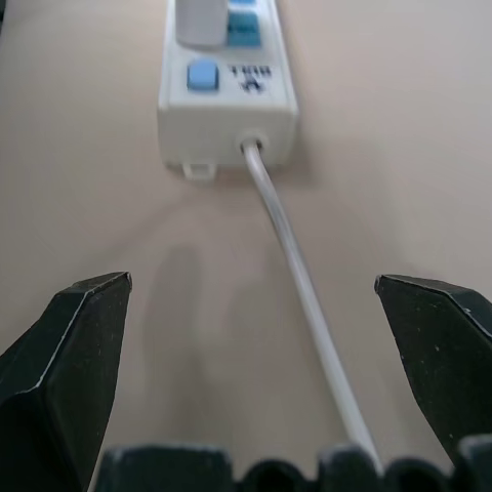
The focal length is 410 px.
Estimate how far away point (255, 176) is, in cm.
17.0
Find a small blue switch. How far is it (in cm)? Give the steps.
Pixel: (203, 71)
Opposite edges: (188, 74), (217, 74)
Apparent size = 217 - 188 = 29 px
True size ~ 1.2 cm
Distance from the camera = focal length * true size / apparent size = 410 * 1.2 / 29 = 17.0 cm
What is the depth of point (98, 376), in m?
0.076
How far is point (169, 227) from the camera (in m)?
0.174
